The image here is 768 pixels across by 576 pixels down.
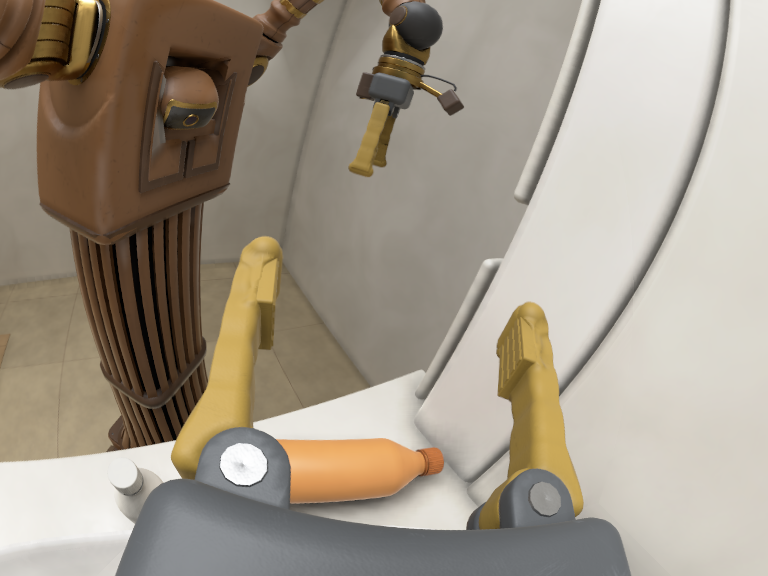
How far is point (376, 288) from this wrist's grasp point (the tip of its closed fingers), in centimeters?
139.5

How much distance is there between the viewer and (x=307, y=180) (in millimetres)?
2013

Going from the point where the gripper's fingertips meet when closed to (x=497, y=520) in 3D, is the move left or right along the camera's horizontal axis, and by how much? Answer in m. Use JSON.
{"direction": "right", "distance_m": 0.020}

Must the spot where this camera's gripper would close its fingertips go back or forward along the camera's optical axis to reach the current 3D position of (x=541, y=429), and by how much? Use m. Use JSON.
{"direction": "back", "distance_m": 0.059}

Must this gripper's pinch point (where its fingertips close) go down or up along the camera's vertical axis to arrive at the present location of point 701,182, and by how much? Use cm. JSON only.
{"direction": "up", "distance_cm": 8.5}

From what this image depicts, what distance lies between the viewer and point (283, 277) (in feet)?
7.480

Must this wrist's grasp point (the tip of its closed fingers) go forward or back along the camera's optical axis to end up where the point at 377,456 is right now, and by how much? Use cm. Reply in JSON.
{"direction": "forward", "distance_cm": 17.6}

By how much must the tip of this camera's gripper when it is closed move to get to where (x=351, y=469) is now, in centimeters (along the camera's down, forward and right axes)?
(18.4, 15.6, -4.0)

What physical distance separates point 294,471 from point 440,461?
0.180 m

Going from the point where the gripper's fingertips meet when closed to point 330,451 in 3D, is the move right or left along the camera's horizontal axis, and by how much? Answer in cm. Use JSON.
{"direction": "left", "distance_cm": 6.3}

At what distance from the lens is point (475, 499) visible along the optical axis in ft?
1.154

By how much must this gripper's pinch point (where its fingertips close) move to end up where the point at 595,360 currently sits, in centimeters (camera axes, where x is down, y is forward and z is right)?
(6.2, 10.3, 18.5)

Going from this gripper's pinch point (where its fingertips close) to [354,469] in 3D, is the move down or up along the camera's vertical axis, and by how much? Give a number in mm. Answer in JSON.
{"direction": "down", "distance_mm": 185}

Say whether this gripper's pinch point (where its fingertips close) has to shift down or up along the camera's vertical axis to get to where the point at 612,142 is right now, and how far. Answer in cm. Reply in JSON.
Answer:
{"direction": "up", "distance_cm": 13.2}

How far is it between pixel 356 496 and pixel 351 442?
0.206 ft

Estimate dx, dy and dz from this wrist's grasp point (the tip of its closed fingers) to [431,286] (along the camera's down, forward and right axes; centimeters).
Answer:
(-1.0, 111.5, 18.2)

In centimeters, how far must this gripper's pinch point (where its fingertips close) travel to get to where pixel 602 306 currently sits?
21.6

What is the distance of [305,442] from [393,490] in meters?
0.112

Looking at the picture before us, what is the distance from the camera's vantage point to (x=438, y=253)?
1205mm

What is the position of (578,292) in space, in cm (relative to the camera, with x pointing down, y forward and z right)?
(0.4, 25.6, 18.0)
